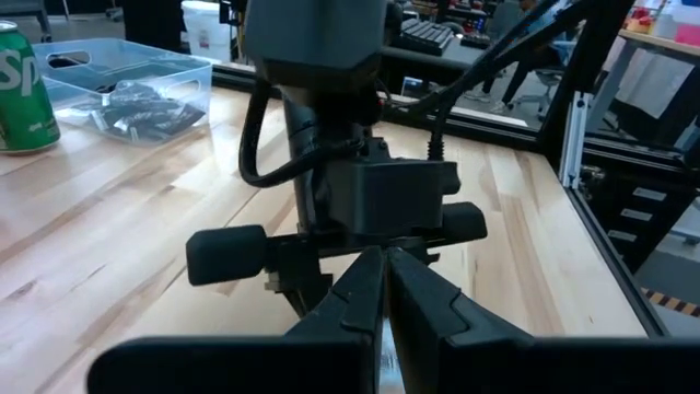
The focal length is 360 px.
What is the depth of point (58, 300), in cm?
23.3
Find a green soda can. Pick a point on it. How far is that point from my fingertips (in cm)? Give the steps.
Where the fingertips would meet: pixel (386, 262), depth ≈ 11.0 cm
Green soda can: pixel (23, 89), depth ≈ 34.5 cm
Ahead = object depth - fingertip depth = 34.5 - 11.0 = 23.5 cm
Right of the fingertips ≈ -33.5 cm
Down from the fingertips ≈ -12.8 cm
Total distance = sqrt(ahead^2 + right^2 + down^2) = sqrt(23.5^2 + (-33.5)^2 + (-12.8)^2) = 42.9 cm
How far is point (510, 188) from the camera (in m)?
0.46
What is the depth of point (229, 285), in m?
0.27
